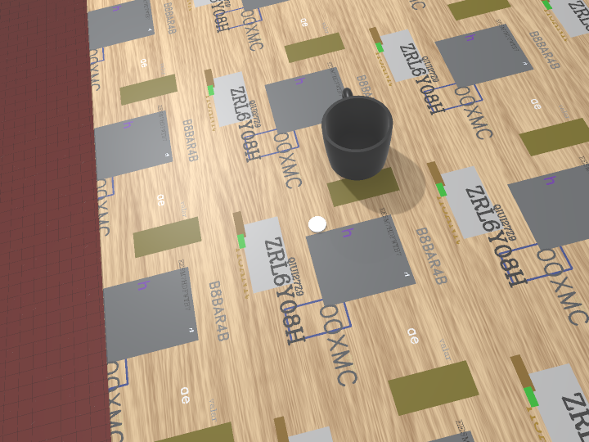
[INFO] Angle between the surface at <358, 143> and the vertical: 90°
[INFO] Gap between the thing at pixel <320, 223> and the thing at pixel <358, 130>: 54 millimetres
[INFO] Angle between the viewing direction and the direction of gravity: 29°
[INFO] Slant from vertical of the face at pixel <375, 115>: 3°
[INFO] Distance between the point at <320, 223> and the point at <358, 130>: 124 millimetres
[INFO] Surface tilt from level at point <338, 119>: 86°
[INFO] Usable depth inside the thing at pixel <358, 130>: 54 millimetres
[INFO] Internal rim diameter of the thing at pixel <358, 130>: 66 millimetres
